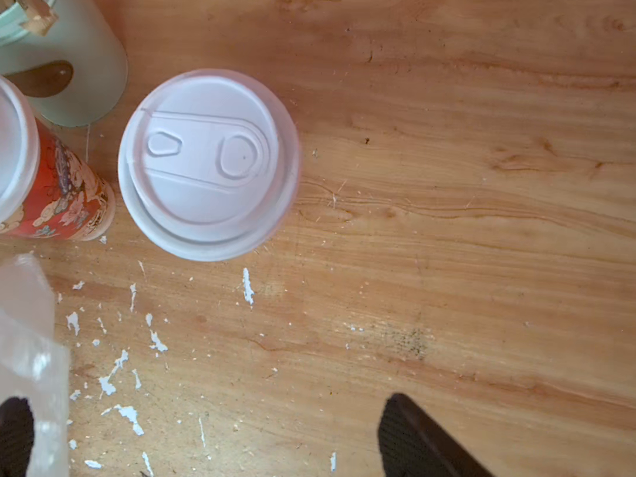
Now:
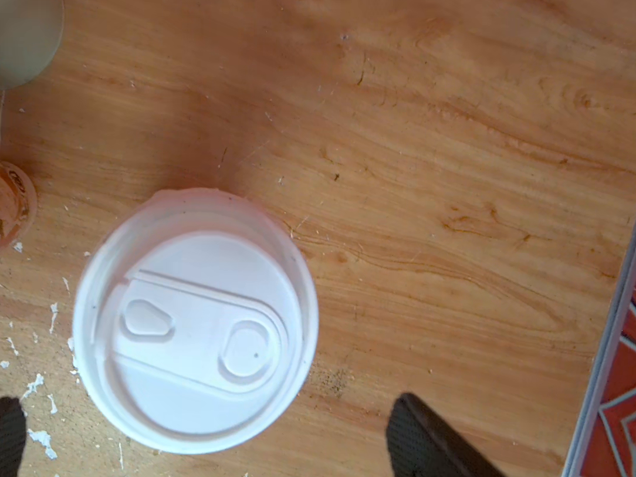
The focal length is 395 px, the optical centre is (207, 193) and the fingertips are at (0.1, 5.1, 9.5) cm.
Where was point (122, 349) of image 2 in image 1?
[148, 164]
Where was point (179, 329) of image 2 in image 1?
[186, 145]
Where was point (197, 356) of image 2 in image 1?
[200, 162]
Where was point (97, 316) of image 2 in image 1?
[131, 147]
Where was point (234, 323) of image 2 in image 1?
[227, 137]
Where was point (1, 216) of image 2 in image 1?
[83, 177]
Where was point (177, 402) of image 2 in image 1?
[189, 197]
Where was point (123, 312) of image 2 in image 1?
[147, 140]
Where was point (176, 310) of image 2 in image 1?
[182, 133]
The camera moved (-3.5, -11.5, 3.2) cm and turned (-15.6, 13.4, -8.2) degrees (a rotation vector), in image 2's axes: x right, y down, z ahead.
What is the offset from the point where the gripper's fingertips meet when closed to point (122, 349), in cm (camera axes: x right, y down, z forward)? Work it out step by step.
Same point in image 1: (148, 164)
Lens distortion: small
Without the rotation = (148, 164) rotated by (15.6, -13.4, 8.2) degrees = (55, 28)
Parallax in y = 28 − 349 = -321 px
Pixels from centre = 28 − 193 = -165 px
Depth = (focal length × move down − pixels from centre × move ahead) / parallax = (395 × (-11.5) − (-165) × 3.2) / (-321) = (-4542.5 − (-528)) / (-321) = -4014.5 / (-321) = 12.5 cm
Right of the camera ≈ -2.7 cm
Down from the camera ≈ 4.6 cm
From the fingertips = (right, down, depth) − fingertips = (-2.7, 4.6, 12.5) − (0.1, 5.1, 9.5) = (-2.8, -0.5, 3.0) cm
If I closed now, would that point be between the fingertips? no
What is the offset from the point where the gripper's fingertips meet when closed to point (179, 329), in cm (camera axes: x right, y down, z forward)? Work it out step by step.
Same point in image 1: (186, 145)
Lens distortion: small
Without the rotation = (186, 145) rotated by (15.6, -13.4, 8.2) degrees = (101, 14)
Parallax in y = 14 − 329 = -315 px
Pixels from centre = 14 − 193 = -179 px
Depth = (focal length × move down − pixels from centre × move ahead) / parallax = (395 × (-11.5) − (-179) × 3.2) / (-315) = (-4542.5 − (-572.8)) / (-315) = -3969.7 / (-315) = 12.6 cm
Right of the camera ≈ -0.9 cm
Down from the camera ≈ 4.1 cm
From the fingertips = (right, down, depth) − fingertips = (-0.9, 4.1, 12.6) − (0.1, 5.1, 9.5) = (-1.0, -1.0, 3.1) cm
If I closed now, would that point be between the fingertips? no
